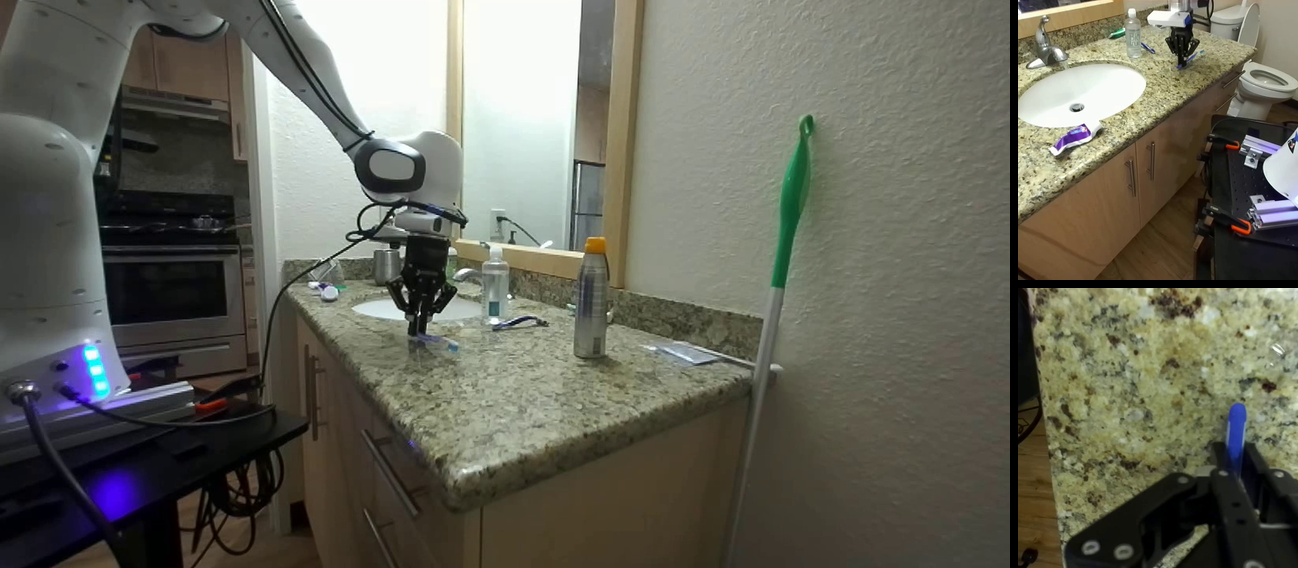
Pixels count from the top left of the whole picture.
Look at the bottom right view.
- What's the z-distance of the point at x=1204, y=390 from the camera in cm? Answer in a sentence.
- Looking through the camera, the point at x=1204, y=390 is about 16 cm away.
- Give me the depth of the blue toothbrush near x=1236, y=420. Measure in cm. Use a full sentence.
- The distance between the camera and the blue toothbrush near x=1236, y=420 comes out to 14 cm.
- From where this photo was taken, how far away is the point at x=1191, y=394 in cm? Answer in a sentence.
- In this image, the depth of the point at x=1191, y=394 is roughly 17 cm.
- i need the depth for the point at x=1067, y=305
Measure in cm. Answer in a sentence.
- By my estimate, the point at x=1067, y=305 is 17 cm from the camera.
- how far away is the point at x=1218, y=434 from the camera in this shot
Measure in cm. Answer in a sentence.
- The point at x=1218, y=434 has a depth from the camera of 17 cm.
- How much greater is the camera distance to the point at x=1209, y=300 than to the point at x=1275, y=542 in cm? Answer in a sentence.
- The point at x=1209, y=300 is farther from the camera than the point at x=1275, y=542 by 6 cm.
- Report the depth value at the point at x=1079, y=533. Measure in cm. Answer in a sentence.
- The camera sees the point at x=1079, y=533 at a depth of 9 cm.
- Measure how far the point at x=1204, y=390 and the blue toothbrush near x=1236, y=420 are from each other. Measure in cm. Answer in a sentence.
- Measured point to point, the point at x=1204, y=390 and the blue toothbrush near x=1236, y=420 are 3 cm apart.
